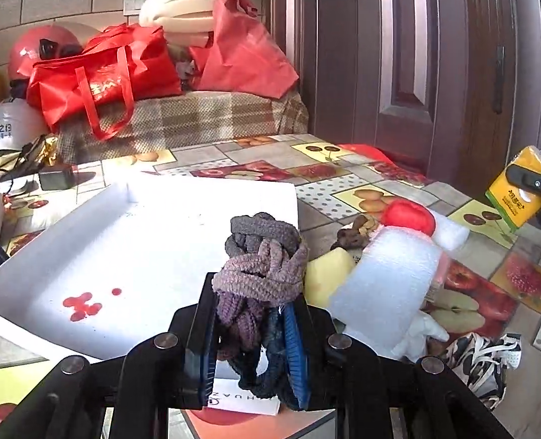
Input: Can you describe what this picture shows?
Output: Black gripper fingers hold a braided, knotted fabric item beside a white shallow box and a pile of assorted things on a colourful patterned table covering, with a red bag and dark wooden panels behind.
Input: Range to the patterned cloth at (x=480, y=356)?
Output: ~15.8 centimetres
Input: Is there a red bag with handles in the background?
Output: Yes, there is.
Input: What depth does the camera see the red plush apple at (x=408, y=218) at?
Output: ~32.6 centimetres
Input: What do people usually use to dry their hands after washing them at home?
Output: A towel
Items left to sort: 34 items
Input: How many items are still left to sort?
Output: 34 items
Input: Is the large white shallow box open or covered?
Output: The white box is open at the top.
